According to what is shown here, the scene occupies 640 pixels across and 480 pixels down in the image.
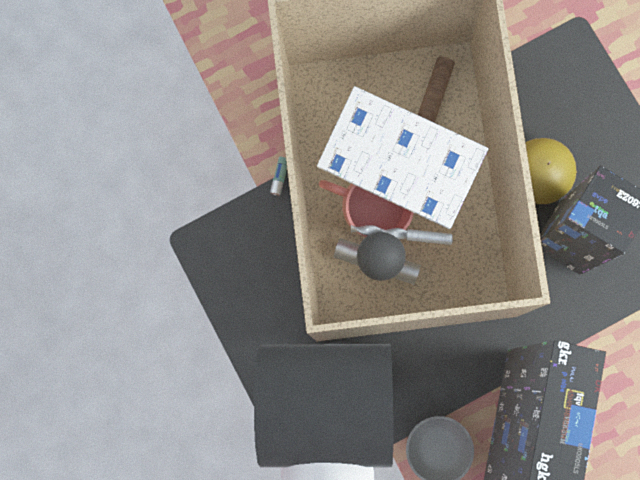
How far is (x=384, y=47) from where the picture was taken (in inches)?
49.39

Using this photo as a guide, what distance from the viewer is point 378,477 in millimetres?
1828

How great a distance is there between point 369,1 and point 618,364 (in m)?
0.554

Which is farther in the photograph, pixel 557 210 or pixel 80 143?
pixel 80 143

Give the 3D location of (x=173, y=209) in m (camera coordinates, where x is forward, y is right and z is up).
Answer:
(1.923, -0.298, 0.062)

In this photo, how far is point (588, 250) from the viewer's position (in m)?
1.089

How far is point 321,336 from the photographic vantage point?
1118mm

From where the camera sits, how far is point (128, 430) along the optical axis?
6.108 feet

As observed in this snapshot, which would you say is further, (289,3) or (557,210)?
(557,210)

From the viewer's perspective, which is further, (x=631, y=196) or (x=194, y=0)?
(x=194, y=0)

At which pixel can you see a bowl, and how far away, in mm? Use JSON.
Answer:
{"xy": [439, 449], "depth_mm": 1196}

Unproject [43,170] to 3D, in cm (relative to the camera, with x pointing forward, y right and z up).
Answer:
(194.6, -56.9, 14.3)

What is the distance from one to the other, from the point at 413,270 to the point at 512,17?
37.6 cm

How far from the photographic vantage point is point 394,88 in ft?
4.161

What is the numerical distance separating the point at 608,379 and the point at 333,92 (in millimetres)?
518

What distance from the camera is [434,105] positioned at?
4.060 feet

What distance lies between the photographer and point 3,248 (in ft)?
6.319

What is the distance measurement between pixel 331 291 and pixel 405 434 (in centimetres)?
20.5
